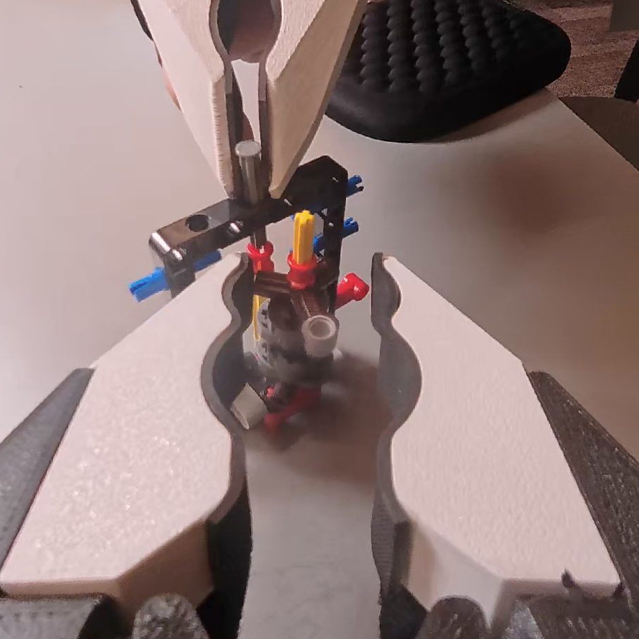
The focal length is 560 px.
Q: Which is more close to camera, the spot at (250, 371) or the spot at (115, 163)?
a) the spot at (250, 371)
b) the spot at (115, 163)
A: a
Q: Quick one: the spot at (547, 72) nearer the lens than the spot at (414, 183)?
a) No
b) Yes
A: a
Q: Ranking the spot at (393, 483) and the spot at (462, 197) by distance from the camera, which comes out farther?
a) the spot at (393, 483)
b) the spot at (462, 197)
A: b
